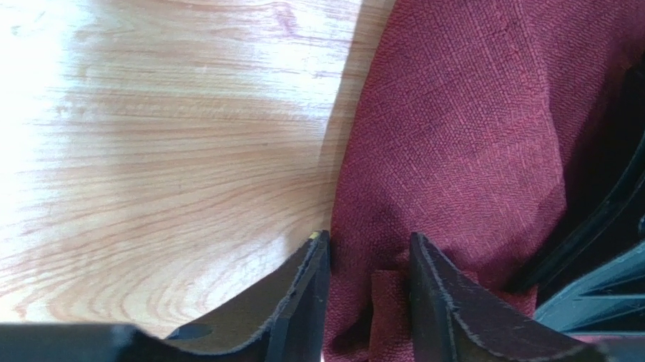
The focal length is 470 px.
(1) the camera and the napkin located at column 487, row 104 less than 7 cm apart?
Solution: Nope.
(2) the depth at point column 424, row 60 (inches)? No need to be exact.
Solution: Somewhere near 5 in.
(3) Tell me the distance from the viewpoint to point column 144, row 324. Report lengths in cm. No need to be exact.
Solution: 15 cm, roughly.
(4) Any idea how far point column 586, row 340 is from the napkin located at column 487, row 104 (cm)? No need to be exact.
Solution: Roughly 12 cm in a straight line.
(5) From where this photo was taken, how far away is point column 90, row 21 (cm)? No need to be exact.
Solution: Somewhere near 11 cm.
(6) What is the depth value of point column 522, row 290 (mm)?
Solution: It's roughly 183 mm from the lens.
